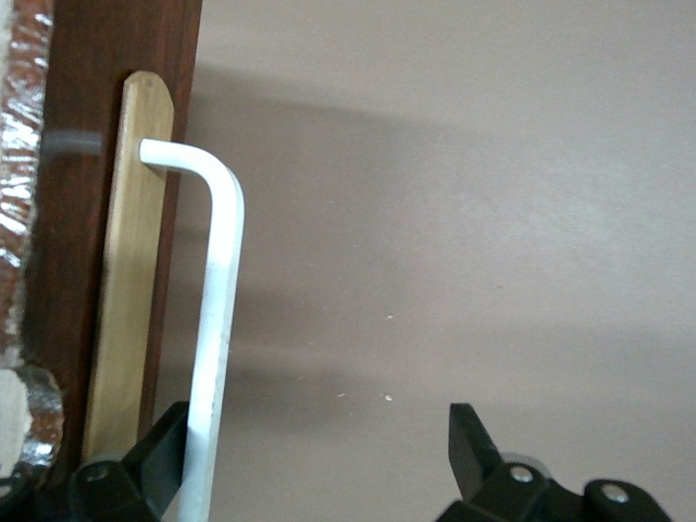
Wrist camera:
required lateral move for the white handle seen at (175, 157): left
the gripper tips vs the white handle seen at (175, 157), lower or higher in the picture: lower
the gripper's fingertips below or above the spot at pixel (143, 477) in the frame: above
